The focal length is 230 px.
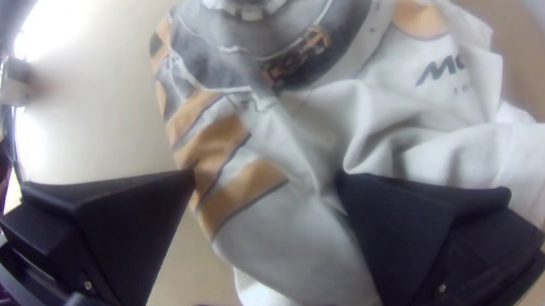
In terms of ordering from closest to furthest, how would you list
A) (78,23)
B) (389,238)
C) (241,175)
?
(389,238) → (241,175) → (78,23)

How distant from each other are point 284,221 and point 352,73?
0.225 feet

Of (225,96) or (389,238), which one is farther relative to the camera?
(225,96)

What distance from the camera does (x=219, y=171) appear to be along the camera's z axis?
102mm

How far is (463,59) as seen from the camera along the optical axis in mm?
72

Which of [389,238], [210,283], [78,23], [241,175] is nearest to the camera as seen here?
[389,238]

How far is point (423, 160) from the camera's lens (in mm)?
79

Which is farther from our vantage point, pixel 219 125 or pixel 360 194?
pixel 219 125

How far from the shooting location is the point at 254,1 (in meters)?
0.090

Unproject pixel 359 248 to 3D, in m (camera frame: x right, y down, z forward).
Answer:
(0.036, 0.041, 0.087)

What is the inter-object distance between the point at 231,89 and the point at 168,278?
6.86 inches

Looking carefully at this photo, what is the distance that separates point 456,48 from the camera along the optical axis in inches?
2.84

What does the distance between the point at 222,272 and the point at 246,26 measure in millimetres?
170

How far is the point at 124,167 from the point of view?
17.6 centimetres

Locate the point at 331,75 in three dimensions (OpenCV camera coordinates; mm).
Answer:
(26, -33, 95)

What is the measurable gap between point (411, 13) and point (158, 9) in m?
0.206

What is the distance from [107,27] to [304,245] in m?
0.277

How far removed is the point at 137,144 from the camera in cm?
17.3

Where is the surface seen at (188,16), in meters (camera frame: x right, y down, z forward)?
(-0.046, -0.072, 0.103)

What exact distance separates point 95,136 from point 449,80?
0.901 feet

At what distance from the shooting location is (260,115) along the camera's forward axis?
10.2 cm

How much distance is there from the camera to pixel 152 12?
0.169 meters

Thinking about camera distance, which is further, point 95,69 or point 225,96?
point 95,69
